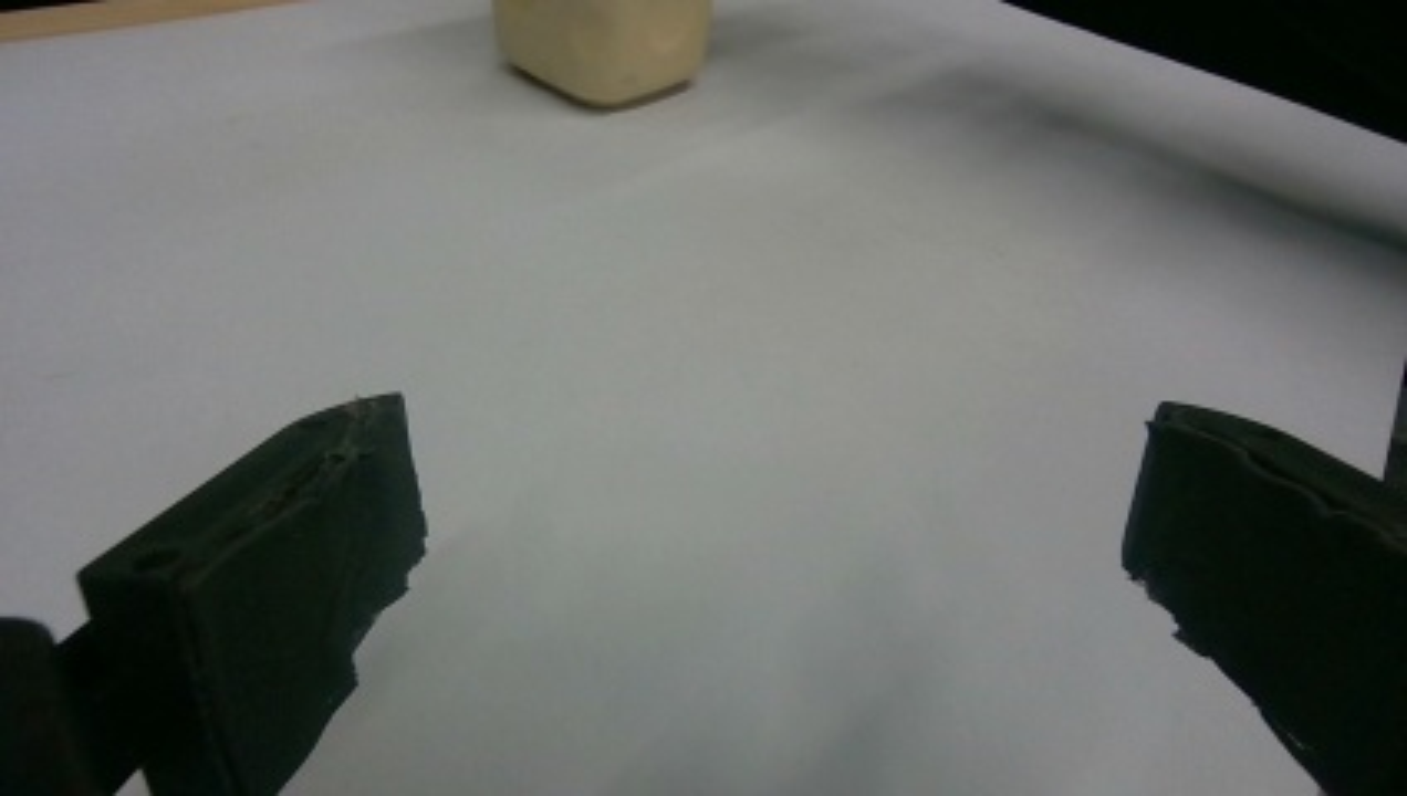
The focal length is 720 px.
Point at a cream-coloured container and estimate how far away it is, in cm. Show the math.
Position in the image: (612, 51)
Opposite edges: (506, 53), (705, 53)
Size in pixels = 705 - 506 = 199 px
True size: about 9.3 cm
Depth = focal length * true size / size in pixels = 720 * 9.3 / 199 = 33.6 cm
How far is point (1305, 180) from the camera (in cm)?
38.5
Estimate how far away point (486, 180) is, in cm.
27.7
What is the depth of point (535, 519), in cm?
17.3
